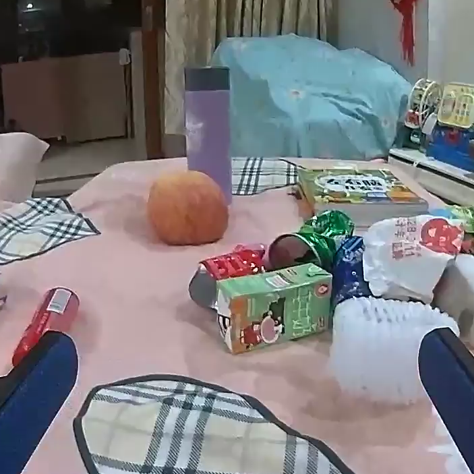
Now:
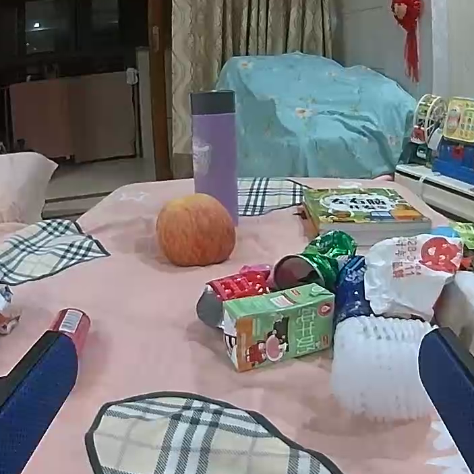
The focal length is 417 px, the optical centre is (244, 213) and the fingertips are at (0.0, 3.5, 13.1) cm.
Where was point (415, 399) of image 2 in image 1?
[416, 384]
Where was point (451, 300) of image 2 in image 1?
[451, 283]
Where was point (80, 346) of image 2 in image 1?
[68, 326]
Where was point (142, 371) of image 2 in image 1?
[132, 352]
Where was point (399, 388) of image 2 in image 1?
[399, 372]
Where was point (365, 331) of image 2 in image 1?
[364, 313]
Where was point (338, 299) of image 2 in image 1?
[335, 279]
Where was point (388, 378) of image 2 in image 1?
[388, 362]
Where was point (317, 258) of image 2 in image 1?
[314, 237]
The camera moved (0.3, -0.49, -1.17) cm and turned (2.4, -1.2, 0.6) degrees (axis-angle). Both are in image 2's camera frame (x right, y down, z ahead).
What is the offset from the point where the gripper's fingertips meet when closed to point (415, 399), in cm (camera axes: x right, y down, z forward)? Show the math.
In image 1: (416, 384)
Lens distortion: too large to triangulate
Depth by eye ≈ 22.8 cm
Right of the camera ≈ 10.8 cm
Down from the camera ≈ 11.7 cm
From the fingertips = (right, down, depth) - fingertips = (10.8, 11.7, 22.8) - (0.0, 3.5, 13.1) = (10.8, 8.2, 9.7) cm
Would closing now pinch that exact spot? no
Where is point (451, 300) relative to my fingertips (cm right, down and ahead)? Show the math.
In image 1: (451, 283)
Lens distortion: too large to triangulate
Depth by eye ≈ 31.9 cm
Right of the camera ≈ 17.7 cm
Down from the camera ≈ 7.4 cm
From the fingertips = (right, down, depth) - fingertips = (17.7, 7.4, 31.9) - (0.0, 3.5, 13.1) = (17.7, 3.9, 18.8) cm
Would closing now pinch that exact spot? no
